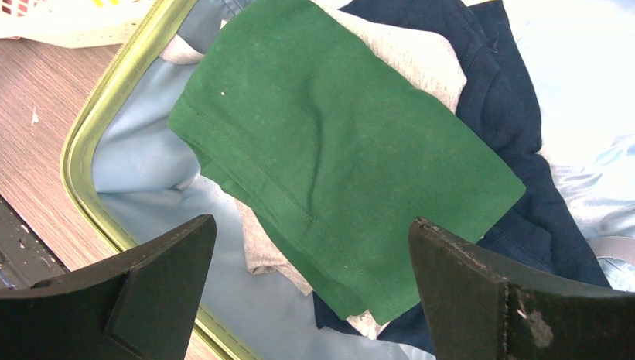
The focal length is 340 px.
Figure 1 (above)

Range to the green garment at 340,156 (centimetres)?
25.4 cm.

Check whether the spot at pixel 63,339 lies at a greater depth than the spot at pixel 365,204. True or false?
False.

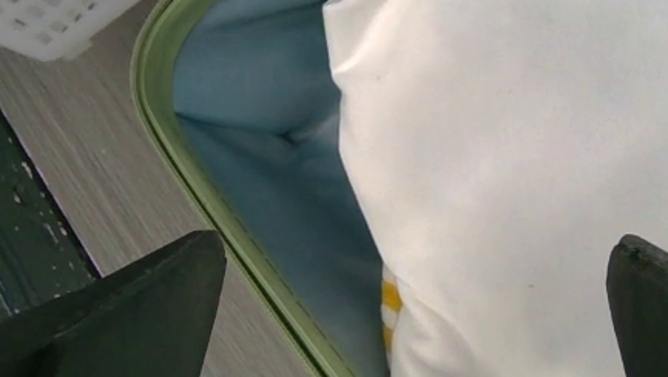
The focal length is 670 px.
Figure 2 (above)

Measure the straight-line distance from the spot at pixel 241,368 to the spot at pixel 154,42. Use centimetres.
19.4 cm.

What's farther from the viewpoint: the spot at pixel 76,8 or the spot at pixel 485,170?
The spot at pixel 76,8.

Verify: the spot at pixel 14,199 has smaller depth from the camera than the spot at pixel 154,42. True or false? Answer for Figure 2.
False.

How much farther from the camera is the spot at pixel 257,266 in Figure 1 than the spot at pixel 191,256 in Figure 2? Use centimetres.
16.4 cm.

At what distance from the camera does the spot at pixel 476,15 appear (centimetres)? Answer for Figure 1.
28.2 cm.

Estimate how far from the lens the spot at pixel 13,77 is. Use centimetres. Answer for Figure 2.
50.5 cm.

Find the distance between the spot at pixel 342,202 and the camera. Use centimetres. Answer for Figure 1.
25.1 cm.

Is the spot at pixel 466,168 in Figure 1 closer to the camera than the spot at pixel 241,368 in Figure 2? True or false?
True.

